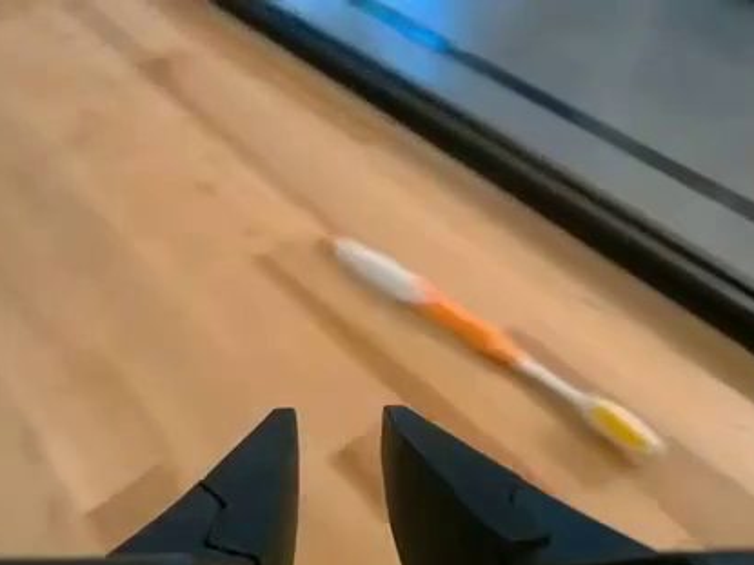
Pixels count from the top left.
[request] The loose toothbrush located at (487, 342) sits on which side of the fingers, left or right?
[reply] For the loose toothbrush located at (487, 342), it's right.
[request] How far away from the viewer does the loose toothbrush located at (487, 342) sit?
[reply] I'd say 27 centimetres.
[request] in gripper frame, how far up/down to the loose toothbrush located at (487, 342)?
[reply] Shift 5 centimetres down.
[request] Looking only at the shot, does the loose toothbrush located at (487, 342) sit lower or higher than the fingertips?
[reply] The loose toothbrush located at (487, 342) is higher in the shot.
